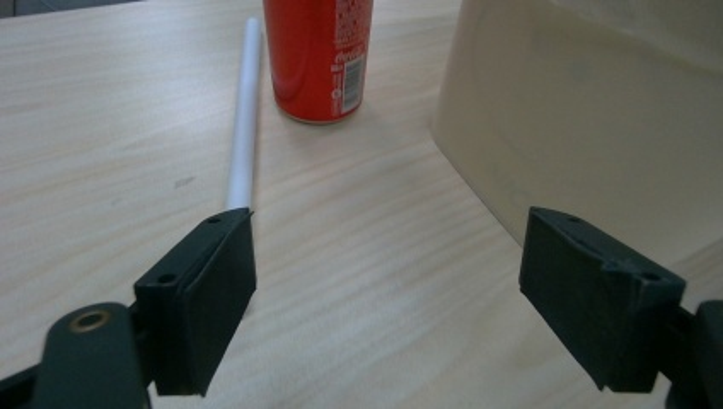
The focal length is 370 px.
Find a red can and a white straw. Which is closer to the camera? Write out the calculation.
Red can: pixel (319, 55), depth ≈ 18.8 cm
White straw: pixel (242, 135), depth ≈ 21.0 cm
Comparison: 18.8 < 21.0
Closer to the camera: red can
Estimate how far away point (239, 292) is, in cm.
8.9
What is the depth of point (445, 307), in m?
0.165
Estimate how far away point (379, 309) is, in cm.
16.1
